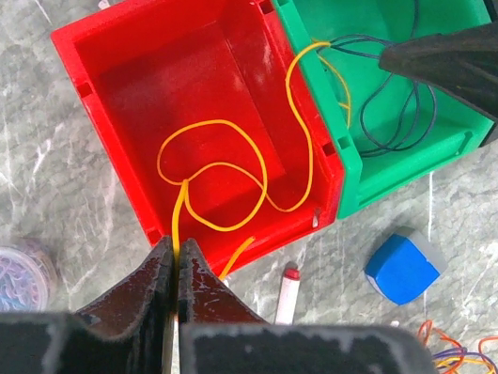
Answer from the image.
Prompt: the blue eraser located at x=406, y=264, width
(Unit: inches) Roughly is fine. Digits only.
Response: 2

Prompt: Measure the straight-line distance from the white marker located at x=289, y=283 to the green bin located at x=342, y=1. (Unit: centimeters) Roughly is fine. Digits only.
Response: 22

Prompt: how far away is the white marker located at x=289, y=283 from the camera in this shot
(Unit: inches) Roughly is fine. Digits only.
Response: 12

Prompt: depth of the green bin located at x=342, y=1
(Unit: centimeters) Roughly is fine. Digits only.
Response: 31

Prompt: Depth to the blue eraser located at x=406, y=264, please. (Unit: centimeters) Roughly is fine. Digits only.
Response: 31

